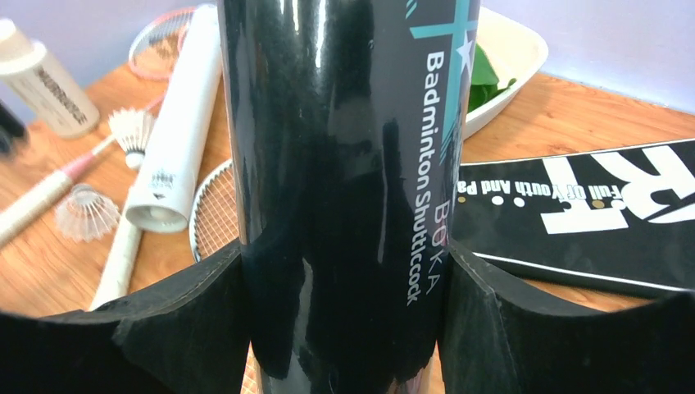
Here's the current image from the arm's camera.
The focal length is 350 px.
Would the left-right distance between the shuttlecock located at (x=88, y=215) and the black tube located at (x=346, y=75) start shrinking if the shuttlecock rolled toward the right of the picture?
yes
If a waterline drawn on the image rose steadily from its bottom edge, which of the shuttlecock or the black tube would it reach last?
the black tube
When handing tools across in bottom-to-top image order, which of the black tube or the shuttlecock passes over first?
the shuttlecock
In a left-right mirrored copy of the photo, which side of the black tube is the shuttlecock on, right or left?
right
